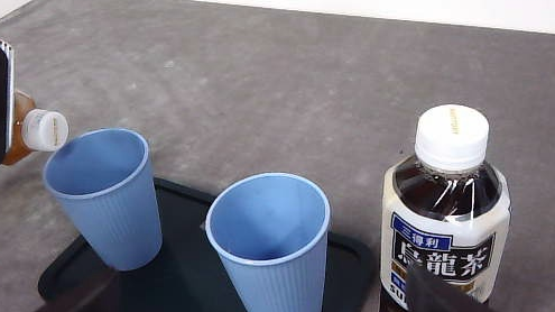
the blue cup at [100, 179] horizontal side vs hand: left
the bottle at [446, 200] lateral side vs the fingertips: right
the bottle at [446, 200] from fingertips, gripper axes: 8.6 cm right, 3.2 cm down and 11.0 cm forward
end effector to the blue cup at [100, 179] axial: 30.3 cm
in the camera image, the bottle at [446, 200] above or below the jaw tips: above
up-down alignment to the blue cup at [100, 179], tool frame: 10.4 cm down
